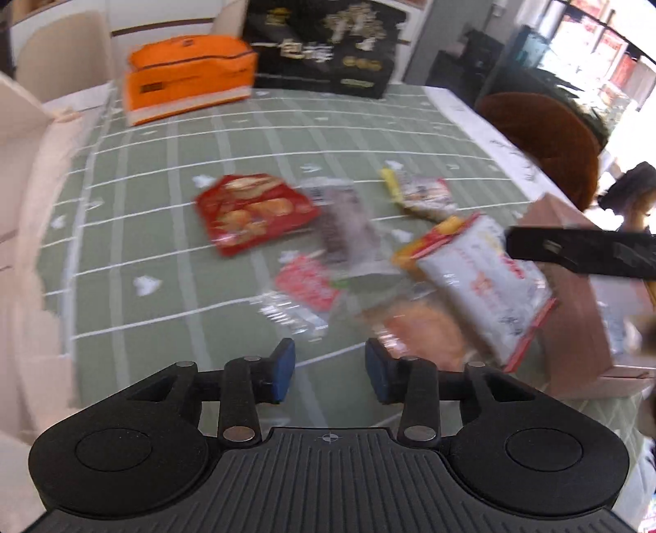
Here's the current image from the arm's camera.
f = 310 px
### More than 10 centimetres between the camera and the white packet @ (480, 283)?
yes

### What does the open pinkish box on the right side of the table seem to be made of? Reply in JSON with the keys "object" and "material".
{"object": "open pinkish box", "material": "cardboard"}

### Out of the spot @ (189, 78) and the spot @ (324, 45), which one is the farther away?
the spot @ (324, 45)

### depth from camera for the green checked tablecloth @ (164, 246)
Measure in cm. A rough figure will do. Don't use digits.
nineteen centimetres

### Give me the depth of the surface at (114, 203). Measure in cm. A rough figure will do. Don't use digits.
twenty centimetres

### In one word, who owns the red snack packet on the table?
Unknown

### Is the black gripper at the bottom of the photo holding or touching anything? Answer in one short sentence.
No, the gripper is open and isn't holding anything.

